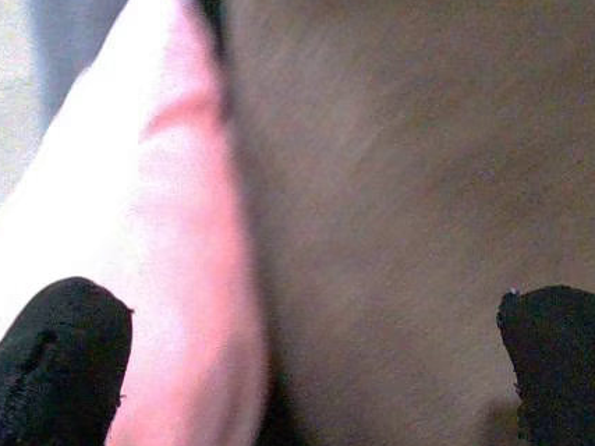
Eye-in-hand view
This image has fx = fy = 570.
- farther item, the pink pillow near (x=183, y=303) vs the surface at (x=397, y=396): The pink pillow near (x=183, y=303)
- distance the pink pillow near (x=183, y=303) to the surface at (x=397, y=396): 7.5 cm
- the surface at (x=293, y=117) distance from lens: 19.2 cm
- the surface at (x=232, y=344) z distance from camera: 18.7 cm
- the surface at (x=576, y=396) distance from lens: 7.7 cm
- distance between the surface at (x=576, y=396) and the surface at (x=293, y=117): 13.5 cm
- camera-nearest of the surface at (x=248, y=75) and the surface at (x=376, y=379): The surface at (x=376, y=379)
